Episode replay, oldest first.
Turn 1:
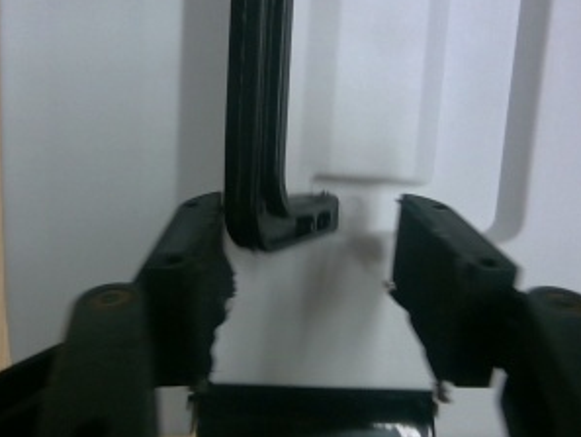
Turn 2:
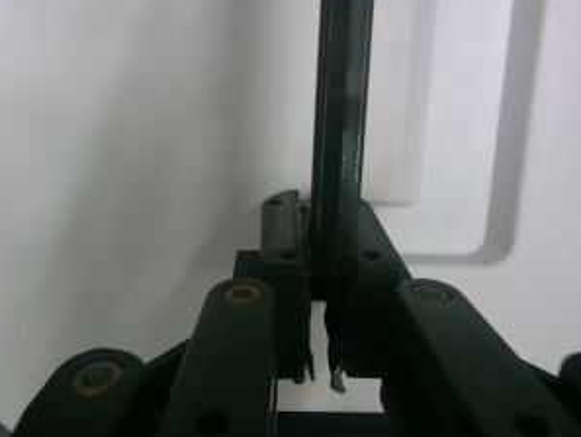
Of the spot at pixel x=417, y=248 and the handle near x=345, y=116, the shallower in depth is the handle near x=345, y=116.
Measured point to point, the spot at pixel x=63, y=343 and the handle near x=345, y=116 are 156 mm apart.
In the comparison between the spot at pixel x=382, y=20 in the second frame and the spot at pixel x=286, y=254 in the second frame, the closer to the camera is the spot at pixel x=286, y=254 in the second frame.
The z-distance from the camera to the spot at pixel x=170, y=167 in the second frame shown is 162 mm.
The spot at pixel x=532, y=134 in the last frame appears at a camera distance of 164 mm.
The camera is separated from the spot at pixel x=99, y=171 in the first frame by 99 mm.
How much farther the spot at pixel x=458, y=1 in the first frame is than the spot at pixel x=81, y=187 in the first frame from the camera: 22 mm.
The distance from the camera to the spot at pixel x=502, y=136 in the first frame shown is 128 mm.
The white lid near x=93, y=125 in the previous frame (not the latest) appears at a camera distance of 97 mm.
